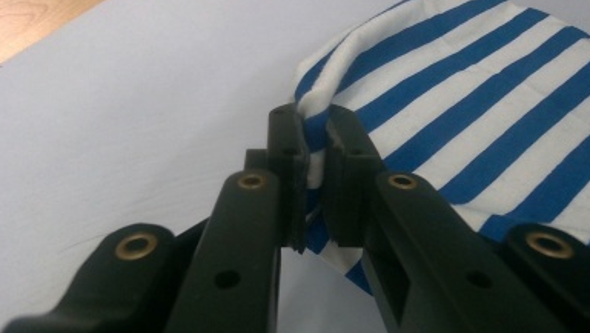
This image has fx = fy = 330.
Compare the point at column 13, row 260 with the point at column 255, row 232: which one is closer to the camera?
The point at column 255, row 232.
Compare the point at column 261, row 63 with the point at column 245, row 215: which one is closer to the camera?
The point at column 245, row 215.
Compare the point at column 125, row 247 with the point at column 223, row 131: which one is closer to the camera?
The point at column 125, row 247.
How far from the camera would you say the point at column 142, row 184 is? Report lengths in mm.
165 mm.
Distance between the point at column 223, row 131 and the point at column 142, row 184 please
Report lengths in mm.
51 mm.
